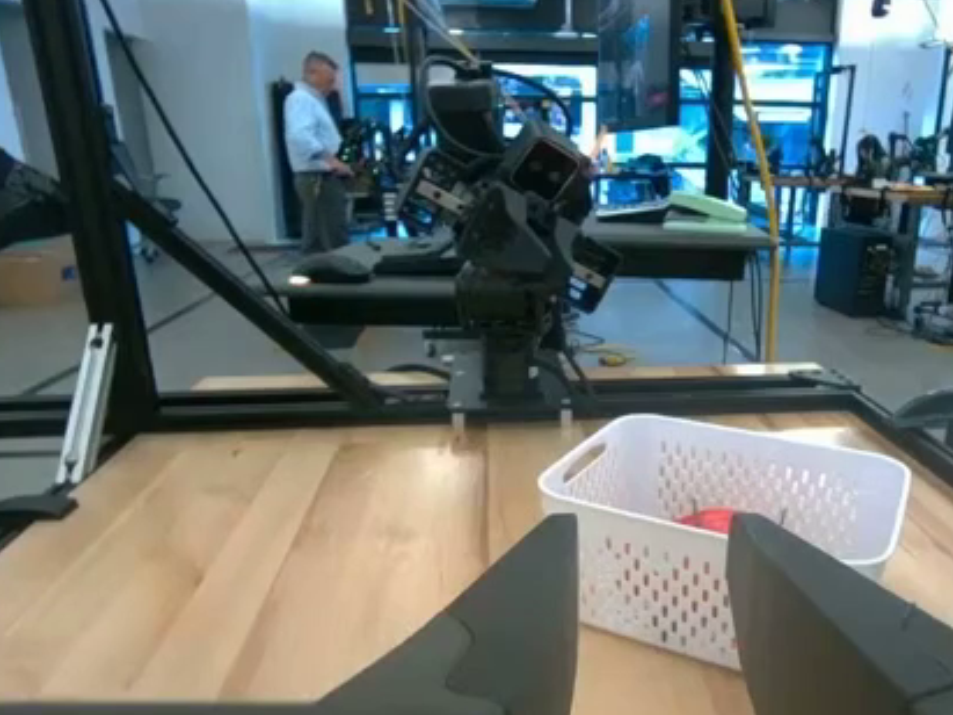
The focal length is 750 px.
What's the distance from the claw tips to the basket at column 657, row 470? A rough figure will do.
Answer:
43 centimetres
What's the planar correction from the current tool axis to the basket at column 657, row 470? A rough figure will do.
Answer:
right 4 centimetres, down 17 centimetres
